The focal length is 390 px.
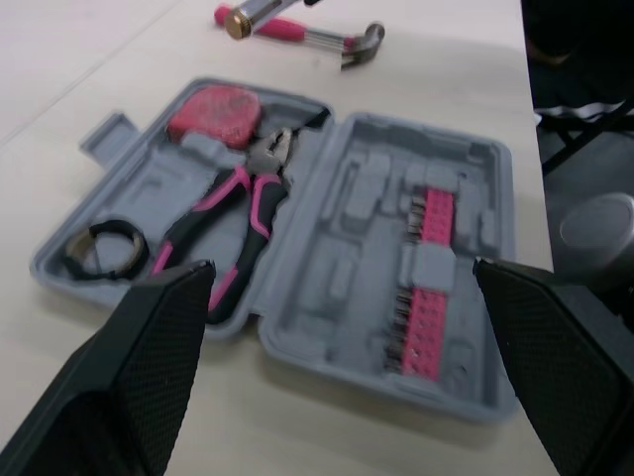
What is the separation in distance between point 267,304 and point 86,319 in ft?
0.32

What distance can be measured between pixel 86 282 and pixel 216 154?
0.11 metres

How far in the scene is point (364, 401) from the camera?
182 mm

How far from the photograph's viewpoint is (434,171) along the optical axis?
254 millimetres

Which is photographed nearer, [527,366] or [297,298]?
[527,366]

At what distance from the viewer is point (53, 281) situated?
19.6 cm

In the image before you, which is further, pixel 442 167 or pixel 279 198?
pixel 442 167

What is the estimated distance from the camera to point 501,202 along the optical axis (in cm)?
24.1

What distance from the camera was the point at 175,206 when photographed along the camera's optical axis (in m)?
0.24

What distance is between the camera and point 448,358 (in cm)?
18.7

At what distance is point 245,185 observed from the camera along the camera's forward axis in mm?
243

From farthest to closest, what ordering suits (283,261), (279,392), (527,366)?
(283,261) → (279,392) → (527,366)

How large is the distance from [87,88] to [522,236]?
0.36 metres

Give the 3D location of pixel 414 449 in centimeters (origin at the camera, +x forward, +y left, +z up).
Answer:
(17.0, -4.4, -9.4)

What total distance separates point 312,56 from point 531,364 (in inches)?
13.90

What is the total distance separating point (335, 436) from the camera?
173mm

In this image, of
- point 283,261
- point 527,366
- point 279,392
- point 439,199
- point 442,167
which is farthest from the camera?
point 442,167

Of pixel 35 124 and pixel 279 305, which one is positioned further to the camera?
pixel 35 124

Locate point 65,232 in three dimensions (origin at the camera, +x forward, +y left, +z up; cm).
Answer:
(21.6, 13.8, 0.2)

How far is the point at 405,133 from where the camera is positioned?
0.919ft

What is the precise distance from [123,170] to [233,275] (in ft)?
0.36

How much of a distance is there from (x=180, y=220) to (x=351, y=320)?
0.359 feet

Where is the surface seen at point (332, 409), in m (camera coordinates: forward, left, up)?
(0.180, -0.008, -0.079)
